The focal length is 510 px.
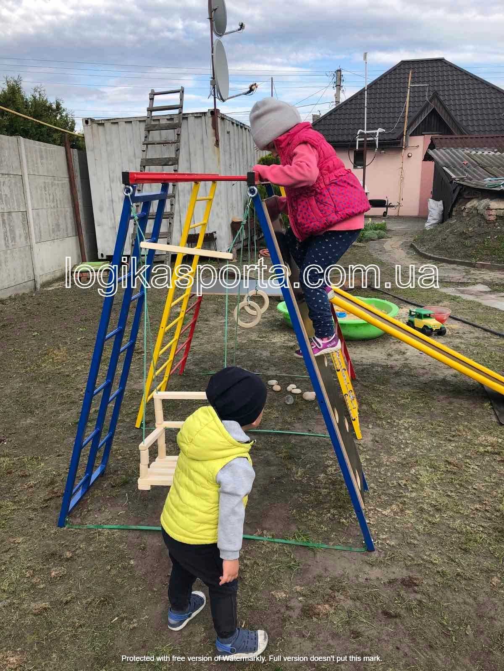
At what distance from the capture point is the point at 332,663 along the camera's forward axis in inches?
73.1

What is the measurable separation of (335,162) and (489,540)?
204 centimetres

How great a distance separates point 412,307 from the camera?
22.6ft

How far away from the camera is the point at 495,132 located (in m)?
18.9

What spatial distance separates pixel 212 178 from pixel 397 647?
2.15 meters

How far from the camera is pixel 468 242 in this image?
34.2ft

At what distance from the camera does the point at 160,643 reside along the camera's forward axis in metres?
1.95

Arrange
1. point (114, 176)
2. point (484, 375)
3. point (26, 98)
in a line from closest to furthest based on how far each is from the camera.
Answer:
point (484, 375) → point (114, 176) → point (26, 98)

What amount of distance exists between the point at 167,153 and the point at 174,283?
22.2 feet

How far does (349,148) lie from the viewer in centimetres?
1938

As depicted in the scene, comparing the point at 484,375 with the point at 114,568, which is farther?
the point at 484,375

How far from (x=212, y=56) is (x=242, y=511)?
807 cm

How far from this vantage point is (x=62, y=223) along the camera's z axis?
923cm

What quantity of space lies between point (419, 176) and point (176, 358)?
17.0 m

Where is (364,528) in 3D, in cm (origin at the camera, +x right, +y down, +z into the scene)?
(53, 92, 240)

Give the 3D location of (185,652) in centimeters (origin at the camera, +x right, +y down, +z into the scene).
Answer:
(-25, 120, 191)

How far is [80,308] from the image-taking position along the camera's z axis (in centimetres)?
709

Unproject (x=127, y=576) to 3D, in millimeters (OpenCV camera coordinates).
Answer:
(-564, 1092, 2297)

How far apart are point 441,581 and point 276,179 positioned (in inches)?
76.5

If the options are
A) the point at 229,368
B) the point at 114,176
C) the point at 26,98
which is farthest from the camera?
the point at 26,98

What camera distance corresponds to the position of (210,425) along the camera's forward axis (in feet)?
5.58

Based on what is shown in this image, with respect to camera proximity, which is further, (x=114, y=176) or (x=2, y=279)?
(x=114, y=176)
